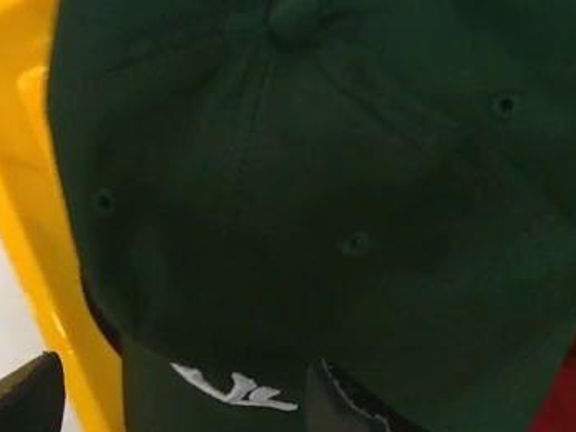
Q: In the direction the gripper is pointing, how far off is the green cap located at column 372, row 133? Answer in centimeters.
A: 3.9 cm
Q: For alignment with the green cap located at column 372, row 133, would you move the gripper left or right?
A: right
